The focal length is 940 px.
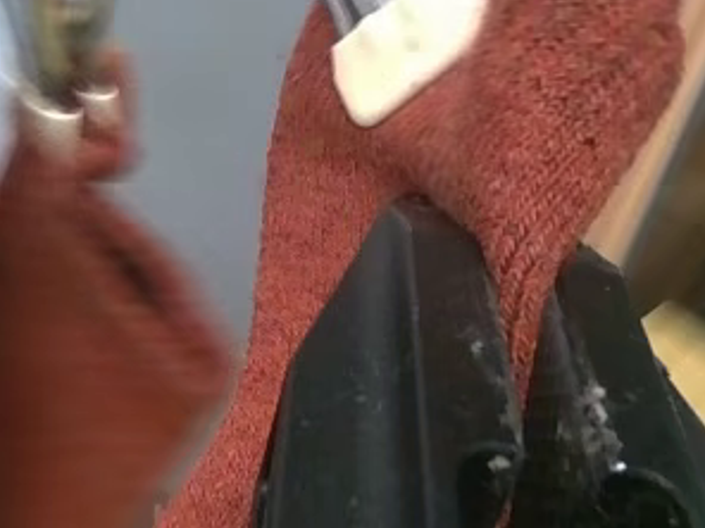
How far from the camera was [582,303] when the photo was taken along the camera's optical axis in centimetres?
7.4

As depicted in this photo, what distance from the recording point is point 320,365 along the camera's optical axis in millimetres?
70

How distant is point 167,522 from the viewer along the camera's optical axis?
9.8cm

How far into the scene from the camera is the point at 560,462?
68 millimetres

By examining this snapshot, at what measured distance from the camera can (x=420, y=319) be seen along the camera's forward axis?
0.069 metres

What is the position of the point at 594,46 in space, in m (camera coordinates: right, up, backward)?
(0.021, 0.018, -0.078)

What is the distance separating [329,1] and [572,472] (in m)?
0.069

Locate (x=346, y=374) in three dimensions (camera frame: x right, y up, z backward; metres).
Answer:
(0.000, -0.008, -0.068)

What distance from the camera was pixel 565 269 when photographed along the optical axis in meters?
0.076

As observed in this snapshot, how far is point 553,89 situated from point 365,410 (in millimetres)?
32

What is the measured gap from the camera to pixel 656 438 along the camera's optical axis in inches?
2.61

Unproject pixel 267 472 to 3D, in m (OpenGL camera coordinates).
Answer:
(-0.006, -0.015, -0.071)

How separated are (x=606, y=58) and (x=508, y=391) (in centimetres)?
3.0

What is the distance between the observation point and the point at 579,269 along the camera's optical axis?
7.7 centimetres

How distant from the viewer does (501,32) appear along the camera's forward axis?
0.273ft
